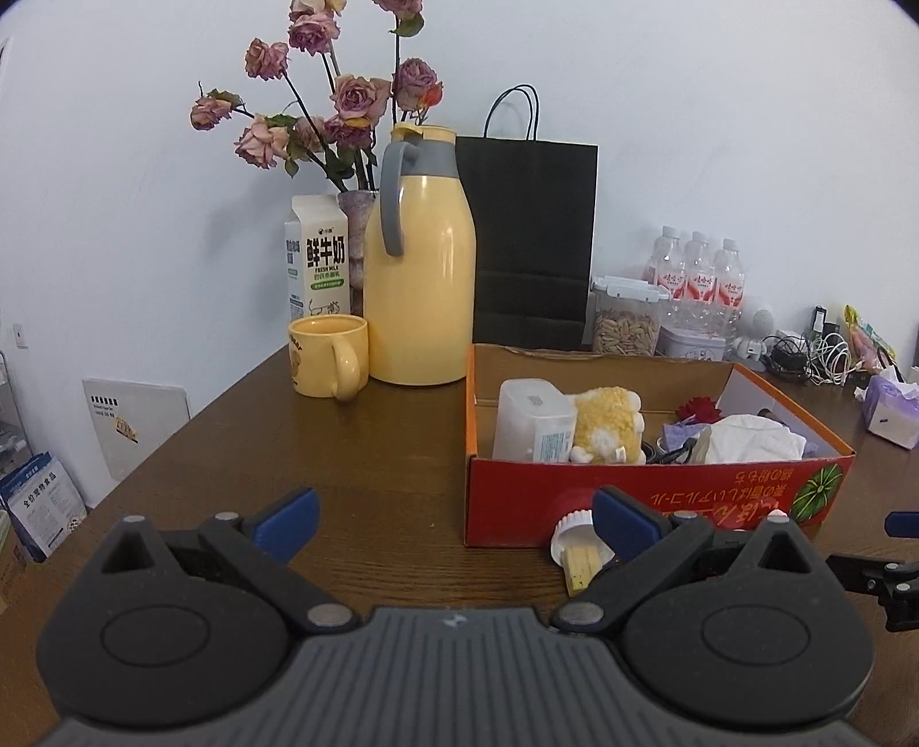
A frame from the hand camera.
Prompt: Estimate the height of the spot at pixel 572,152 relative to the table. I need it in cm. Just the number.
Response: 31.2

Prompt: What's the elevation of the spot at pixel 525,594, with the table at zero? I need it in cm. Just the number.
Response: 0.0

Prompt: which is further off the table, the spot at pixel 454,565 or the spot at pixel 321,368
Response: spot at pixel 321,368

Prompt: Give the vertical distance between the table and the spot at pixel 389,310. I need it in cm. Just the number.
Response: 9.4

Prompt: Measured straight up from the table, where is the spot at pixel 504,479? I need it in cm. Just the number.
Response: 6.0

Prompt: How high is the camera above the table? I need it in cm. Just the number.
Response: 20.2

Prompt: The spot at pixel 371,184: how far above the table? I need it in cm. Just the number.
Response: 25.2

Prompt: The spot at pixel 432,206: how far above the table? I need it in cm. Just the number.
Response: 21.5

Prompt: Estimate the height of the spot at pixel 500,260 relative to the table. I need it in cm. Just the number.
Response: 14.3

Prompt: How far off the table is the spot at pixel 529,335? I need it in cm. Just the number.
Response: 3.5

